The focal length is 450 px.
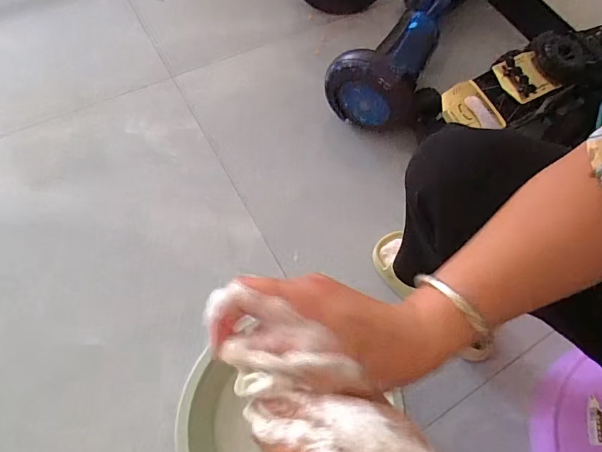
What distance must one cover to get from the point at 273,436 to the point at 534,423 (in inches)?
22.93

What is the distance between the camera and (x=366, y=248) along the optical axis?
2.609 ft

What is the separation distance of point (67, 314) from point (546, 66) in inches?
35.86

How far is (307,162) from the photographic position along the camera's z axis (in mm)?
877

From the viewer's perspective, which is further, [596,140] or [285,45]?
[285,45]

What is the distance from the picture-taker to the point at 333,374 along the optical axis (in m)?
0.240

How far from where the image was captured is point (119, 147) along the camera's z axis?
34.71 inches

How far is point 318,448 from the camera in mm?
226

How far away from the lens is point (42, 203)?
825 millimetres

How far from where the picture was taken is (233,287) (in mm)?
255

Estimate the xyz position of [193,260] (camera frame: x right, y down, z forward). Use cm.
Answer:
(-17.4, 5.5, 76.7)

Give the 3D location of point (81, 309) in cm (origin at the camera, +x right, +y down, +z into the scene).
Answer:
(-34.6, 13.1, 76.6)

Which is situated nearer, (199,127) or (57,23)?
(199,127)

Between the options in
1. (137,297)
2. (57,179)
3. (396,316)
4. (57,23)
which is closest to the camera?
(396,316)

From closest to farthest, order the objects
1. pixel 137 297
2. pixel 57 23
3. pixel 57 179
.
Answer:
pixel 137 297 < pixel 57 179 < pixel 57 23

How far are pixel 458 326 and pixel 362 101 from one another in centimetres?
59.7

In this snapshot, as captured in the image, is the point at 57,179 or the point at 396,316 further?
the point at 57,179

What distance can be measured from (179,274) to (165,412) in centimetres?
20.2

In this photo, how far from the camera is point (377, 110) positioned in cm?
77.9

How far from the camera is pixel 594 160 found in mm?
274

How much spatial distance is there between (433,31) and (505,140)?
51.0 cm

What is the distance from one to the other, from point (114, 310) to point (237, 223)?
235 millimetres

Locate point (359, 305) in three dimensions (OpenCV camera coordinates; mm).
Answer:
(34, 45, 254)
